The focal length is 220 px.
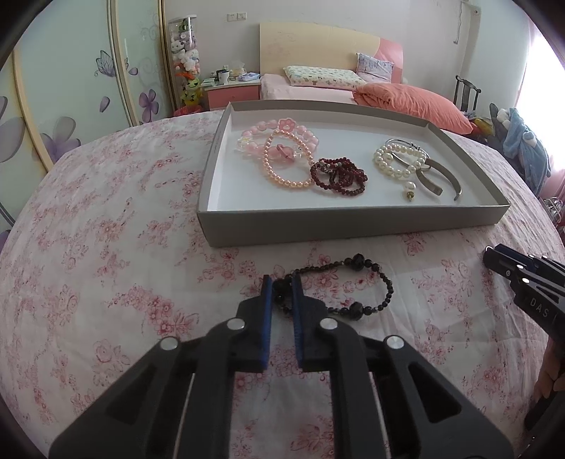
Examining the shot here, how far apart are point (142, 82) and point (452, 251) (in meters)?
1.813

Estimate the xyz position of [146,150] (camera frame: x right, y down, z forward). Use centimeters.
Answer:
(-18.0, -10.7, 23.4)

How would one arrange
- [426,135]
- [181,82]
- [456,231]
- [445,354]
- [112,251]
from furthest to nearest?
1. [181,82]
2. [426,135]
3. [456,231]
4. [112,251]
5. [445,354]

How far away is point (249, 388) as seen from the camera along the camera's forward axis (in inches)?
3.47

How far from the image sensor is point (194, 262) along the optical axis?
0.135m

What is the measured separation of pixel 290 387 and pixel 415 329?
0.083 m

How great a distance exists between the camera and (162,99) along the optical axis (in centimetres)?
142.8

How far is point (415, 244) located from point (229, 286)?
141 mm

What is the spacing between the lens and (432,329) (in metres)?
0.105

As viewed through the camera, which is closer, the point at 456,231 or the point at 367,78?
the point at 456,231

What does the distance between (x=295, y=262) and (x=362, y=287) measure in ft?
0.151

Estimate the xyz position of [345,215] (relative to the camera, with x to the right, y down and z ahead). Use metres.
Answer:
(0.038, -0.009, 0.126)

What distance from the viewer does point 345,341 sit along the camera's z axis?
0.065 meters

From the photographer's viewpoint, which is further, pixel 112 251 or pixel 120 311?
pixel 112 251

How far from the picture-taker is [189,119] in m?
0.292

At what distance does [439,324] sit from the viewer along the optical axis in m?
0.106

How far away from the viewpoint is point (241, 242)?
138 mm

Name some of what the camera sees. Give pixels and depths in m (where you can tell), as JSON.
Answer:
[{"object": "flowered spread", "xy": [123, 265], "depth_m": 0.128}, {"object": "grey tray", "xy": [353, 222], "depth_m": 0.133}, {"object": "orange quilt", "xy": [405, 98], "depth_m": 0.853}, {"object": "black beaded bracelet", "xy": [385, 279]}, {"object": "wardrobe", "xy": [70, 88]}]
